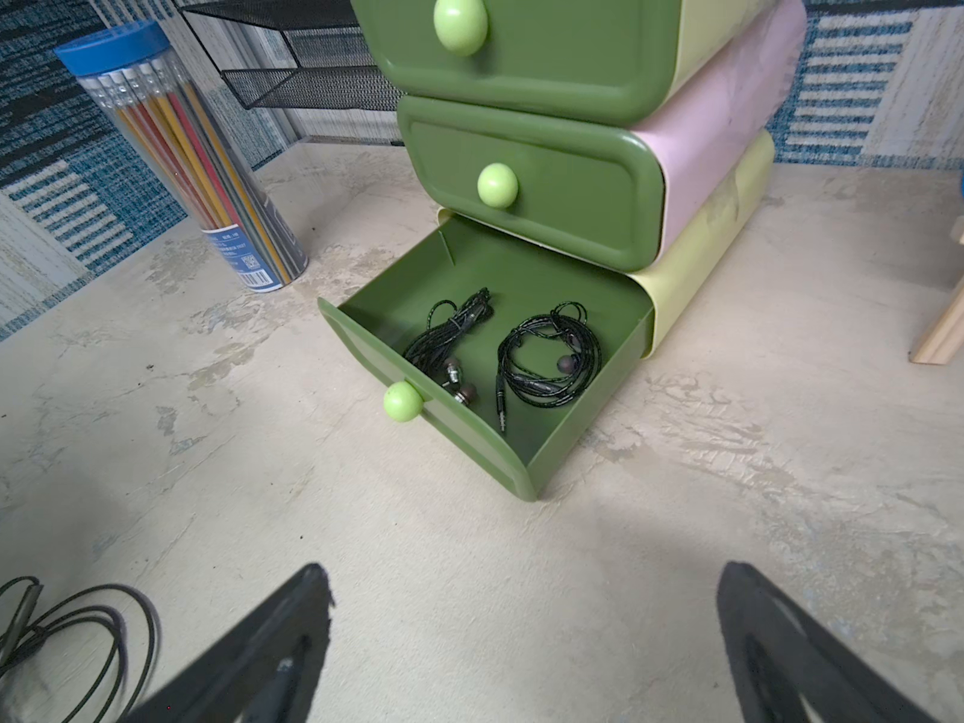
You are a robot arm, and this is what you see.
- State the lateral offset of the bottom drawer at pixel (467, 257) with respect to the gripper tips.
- 5.9 cm left, roughly.
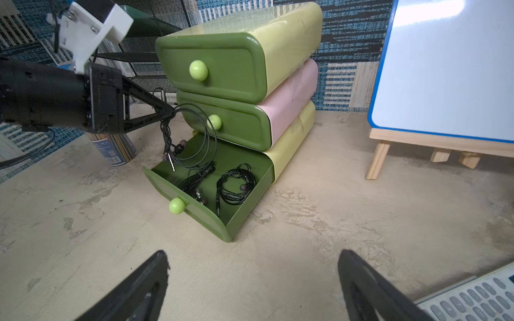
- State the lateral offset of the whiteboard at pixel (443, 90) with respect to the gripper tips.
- 24.7 cm right, roughly.
